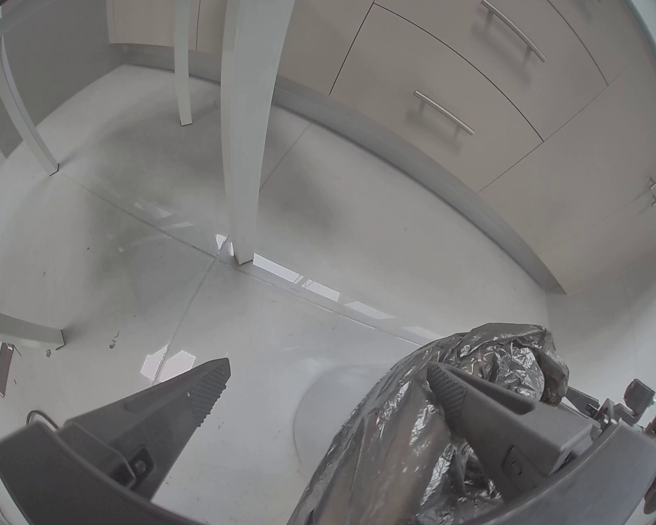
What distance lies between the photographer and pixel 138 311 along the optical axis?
0.23 metres

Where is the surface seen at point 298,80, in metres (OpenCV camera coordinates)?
(-0.065, -0.412, 0.381)

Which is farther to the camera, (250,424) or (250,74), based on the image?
(250,424)

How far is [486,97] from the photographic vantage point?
28.9cm

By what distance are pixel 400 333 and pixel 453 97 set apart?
482mm

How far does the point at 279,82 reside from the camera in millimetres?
413

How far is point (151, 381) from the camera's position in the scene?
0.674 feet

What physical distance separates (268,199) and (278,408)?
34.6 centimetres

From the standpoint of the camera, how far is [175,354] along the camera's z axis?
23.2 cm

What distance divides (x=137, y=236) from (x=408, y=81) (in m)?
0.57

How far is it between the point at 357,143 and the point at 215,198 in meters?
0.42

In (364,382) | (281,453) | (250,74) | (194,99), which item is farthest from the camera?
(194,99)

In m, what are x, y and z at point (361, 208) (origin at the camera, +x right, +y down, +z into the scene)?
(0.074, -0.118, 0.451)

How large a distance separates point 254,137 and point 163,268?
258mm

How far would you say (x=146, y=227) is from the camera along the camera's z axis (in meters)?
0.27

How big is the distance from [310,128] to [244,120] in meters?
0.48

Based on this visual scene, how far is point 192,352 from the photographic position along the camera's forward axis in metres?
0.24

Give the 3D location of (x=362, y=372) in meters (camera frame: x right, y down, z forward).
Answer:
(0.057, 0.178, 0.318)

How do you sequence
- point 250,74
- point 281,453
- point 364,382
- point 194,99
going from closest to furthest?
point 250,74
point 281,453
point 364,382
point 194,99

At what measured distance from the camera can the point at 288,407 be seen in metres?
0.26

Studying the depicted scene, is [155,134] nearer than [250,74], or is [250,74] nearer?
[250,74]

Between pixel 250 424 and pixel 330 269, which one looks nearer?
pixel 250 424

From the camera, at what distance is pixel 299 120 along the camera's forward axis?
1.638 feet
